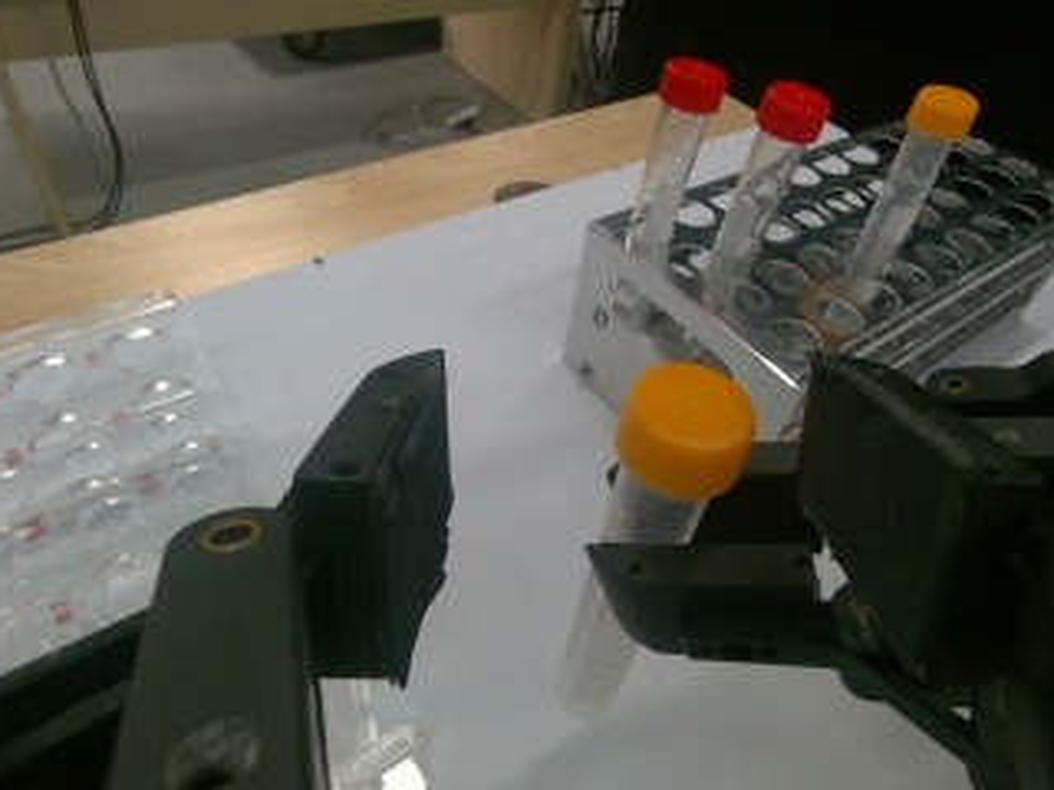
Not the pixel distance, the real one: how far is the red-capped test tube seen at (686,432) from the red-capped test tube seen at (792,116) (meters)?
0.151 m
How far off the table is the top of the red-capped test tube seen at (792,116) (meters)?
0.135 m
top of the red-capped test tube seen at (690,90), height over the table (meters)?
0.134 m
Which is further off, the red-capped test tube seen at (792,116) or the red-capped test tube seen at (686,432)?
The red-capped test tube seen at (792,116)
